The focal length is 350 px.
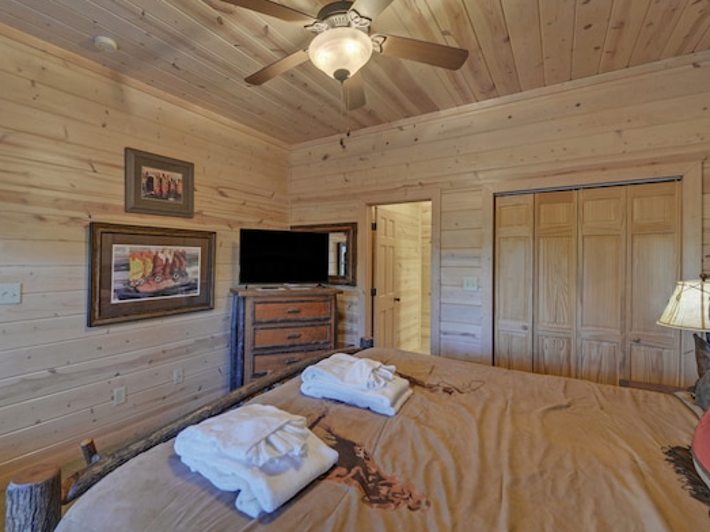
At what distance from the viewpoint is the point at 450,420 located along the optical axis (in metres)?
1.40

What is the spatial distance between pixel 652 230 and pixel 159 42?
3.56 meters

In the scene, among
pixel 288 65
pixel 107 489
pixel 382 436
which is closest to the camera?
pixel 107 489

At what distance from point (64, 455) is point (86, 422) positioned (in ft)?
0.70

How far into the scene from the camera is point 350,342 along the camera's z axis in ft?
12.6

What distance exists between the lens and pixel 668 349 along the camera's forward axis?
2617 millimetres

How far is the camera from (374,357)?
2.18 meters

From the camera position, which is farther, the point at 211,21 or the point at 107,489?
the point at 211,21

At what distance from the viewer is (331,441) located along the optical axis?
3.95 ft

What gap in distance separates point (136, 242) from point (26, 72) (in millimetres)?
1212

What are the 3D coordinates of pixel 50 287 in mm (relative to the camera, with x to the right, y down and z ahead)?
(-1990, 137, 2142)

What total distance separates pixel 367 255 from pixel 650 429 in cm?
267

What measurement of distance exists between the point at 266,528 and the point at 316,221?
339 cm

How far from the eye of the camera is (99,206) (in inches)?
94.3

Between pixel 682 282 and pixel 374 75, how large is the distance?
90.8 inches

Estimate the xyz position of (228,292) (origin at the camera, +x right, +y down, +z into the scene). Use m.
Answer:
(-1.25, 0.26, 3.36)

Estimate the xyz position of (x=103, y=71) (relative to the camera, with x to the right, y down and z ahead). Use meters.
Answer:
(-1.81, -1.40, 2.38)

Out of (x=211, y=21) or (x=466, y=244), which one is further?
(x=466, y=244)

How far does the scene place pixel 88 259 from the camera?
2321mm

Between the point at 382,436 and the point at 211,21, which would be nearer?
the point at 382,436

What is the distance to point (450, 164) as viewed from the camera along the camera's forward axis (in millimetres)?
3317

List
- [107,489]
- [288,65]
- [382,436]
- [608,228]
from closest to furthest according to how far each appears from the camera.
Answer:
[107,489] < [382,436] < [288,65] < [608,228]

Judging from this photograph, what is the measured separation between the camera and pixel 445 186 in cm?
333
